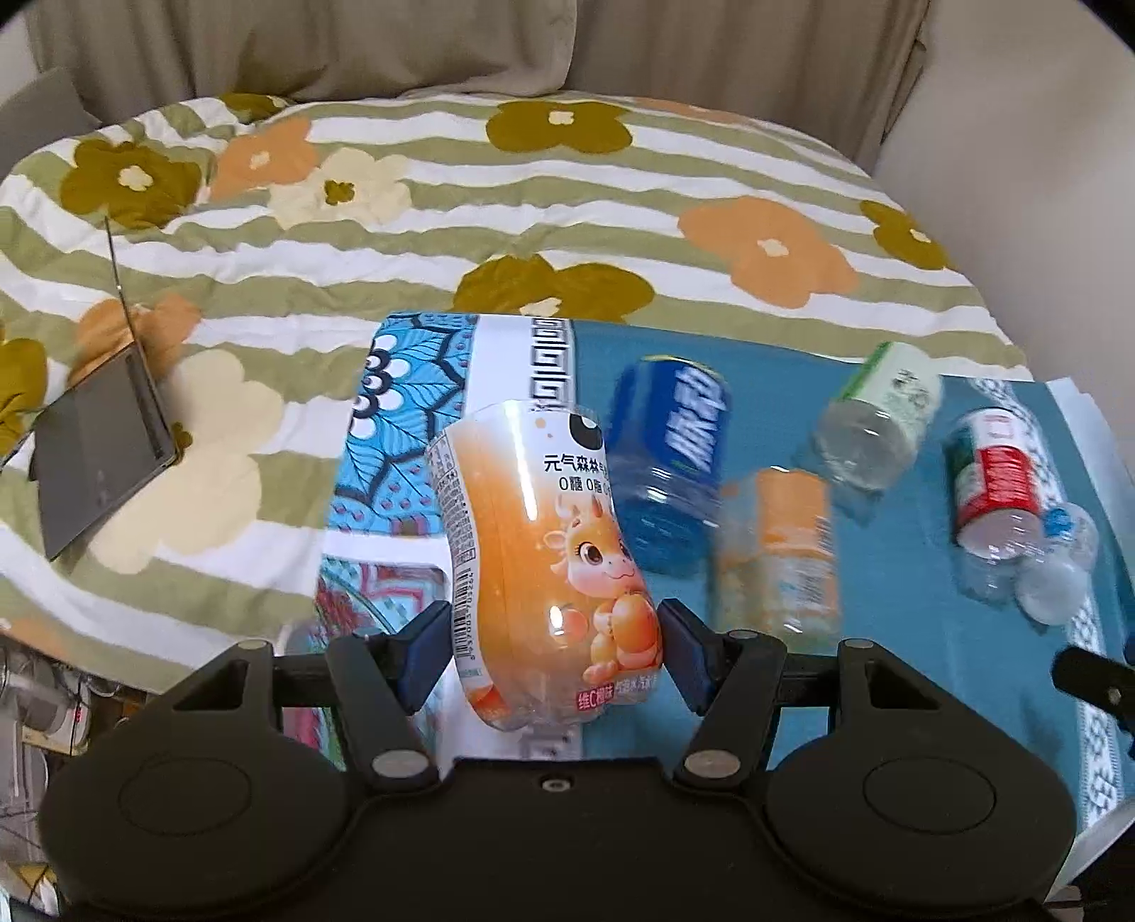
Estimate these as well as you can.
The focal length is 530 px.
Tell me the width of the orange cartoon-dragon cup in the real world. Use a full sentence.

The span of the orange cartoon-dragon cup from edge to edge is 4.6 cm.

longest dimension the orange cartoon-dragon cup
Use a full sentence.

The estimated length of the orange cartoon-dragon cup is 8.6 cm.

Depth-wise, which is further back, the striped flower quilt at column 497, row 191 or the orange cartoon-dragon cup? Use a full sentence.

In this photo, of the striped flower quilt and the orange cartoon-dragon cup, the more distant one is the striped flower quilt.

